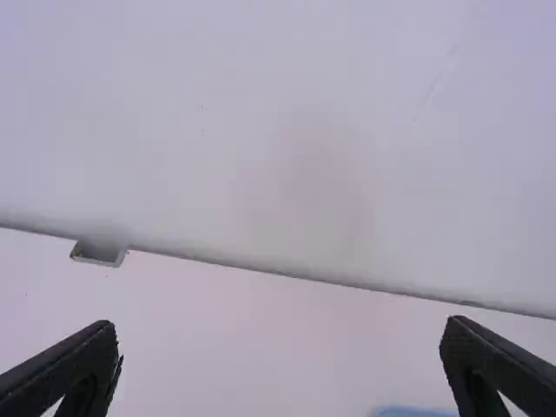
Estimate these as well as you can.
The spot at pixel (280, 114) has a depth from the camera of 34.0 cm.
Of the two, the spot at pixel (404, 205) and the spot at pixel (185, 75), the one nearest the camera is the spot at pixel (185, 75).
The image puts the spot at pixel (64, 105) at a depth of 34.3 cm.
The spot at pixel (454, 162) is at a depth of 37.3 cm.
Taking depth into account, the spot at pixel (280, 114) and the spot at pixel (454, 162) are 20.0 cm apart.
